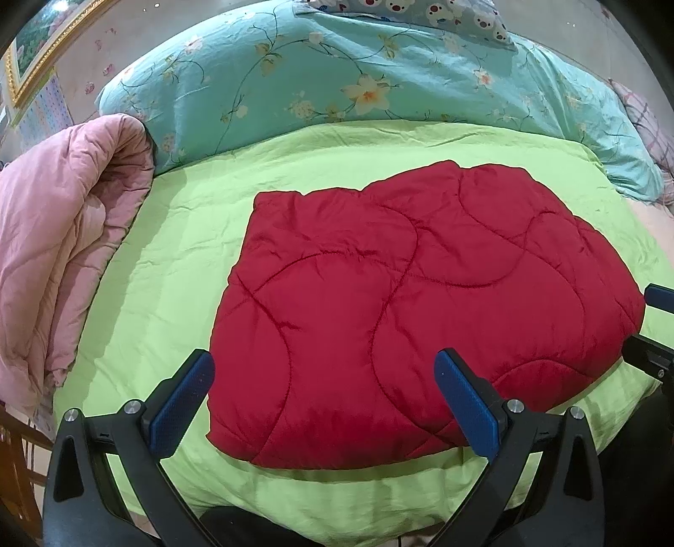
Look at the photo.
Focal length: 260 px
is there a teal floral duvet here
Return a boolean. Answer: True
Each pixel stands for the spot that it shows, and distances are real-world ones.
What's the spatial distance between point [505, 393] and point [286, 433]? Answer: Roughly 15.4 cm
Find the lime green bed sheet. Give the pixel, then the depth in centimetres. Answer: [168, 261], 39.3 cm
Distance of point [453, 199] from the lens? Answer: Roughly 25.4 cm
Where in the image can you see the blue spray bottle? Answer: I don't see a blue spray bottle.
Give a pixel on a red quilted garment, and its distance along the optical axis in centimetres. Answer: [404, 303], 19.2 cm
